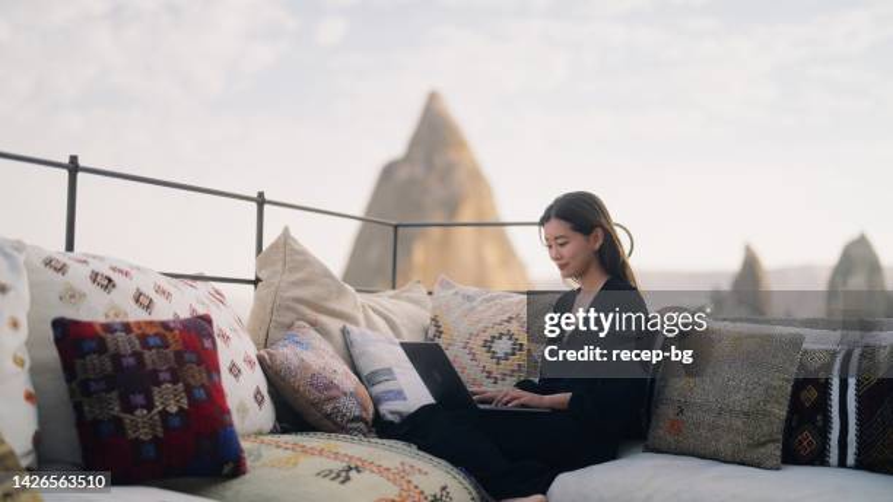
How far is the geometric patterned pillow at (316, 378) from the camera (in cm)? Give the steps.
Opposite edges: (287, 330), (373, 436)
Physical size ≈ 32.0 cm
Size in pixels = √((373 − 287)² + (436 − 330)²) = 136 px
Focal length ≈ 870 px
Depth = focal length × physical size / size in pixels = 870 × 32.0 / 136 = 204.7 cm
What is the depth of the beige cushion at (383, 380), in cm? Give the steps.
Opposite edges: (347, 325), (400, 422)
Physical size ≈ 28.7 cm
Size in pixels = √((400 − 347)² + (422 − 325)²) = 111 px
Depth = focal length × physical size / size in pixels = 870 × 28.7 / 111 = 224.9 cm
